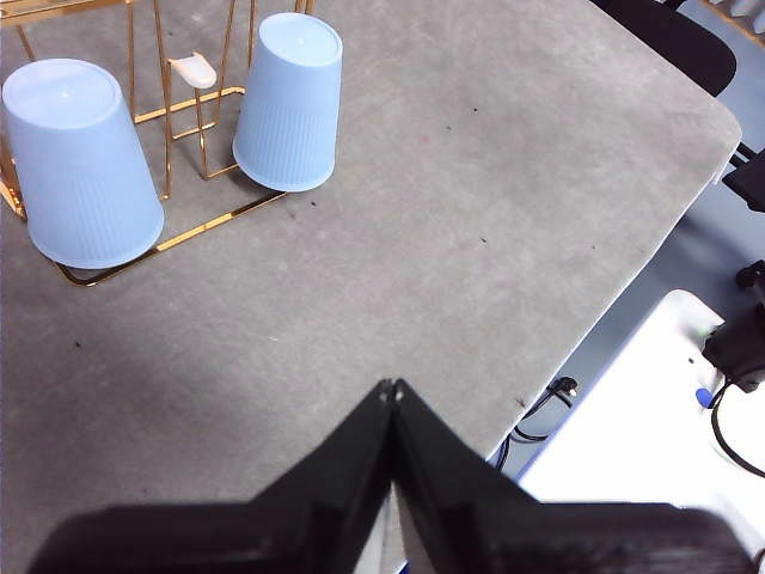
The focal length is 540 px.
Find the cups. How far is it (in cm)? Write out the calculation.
Position in the image: (78, 162)
Edges: (42, 60), (111, 267)
Size in the image = √((111 − 42)² + (267 − 60)²) = 218 px
Real size ≈ 12.8 cm
Depth = focal length × real size / size in the image = 540 × 12.8 / 218 = 31.7 cm
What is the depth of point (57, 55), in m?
0.492
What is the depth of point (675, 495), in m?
0.438
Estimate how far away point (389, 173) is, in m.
0.534
